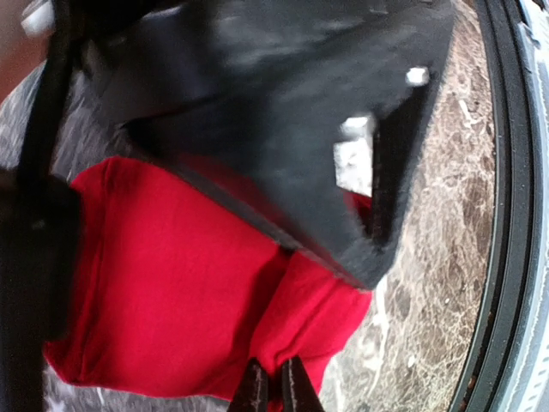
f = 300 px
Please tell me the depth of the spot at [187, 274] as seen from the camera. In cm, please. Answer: About 9.9 cm.
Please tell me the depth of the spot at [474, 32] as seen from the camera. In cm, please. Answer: About 13.8 cm.
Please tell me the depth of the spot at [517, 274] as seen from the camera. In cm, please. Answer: About 13.0 cm.
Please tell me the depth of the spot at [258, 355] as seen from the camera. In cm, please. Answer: About 8.1 cm.
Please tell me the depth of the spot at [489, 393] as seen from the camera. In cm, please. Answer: About 12.4 cm.
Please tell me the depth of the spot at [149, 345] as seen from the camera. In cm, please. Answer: About 9.3 cm.
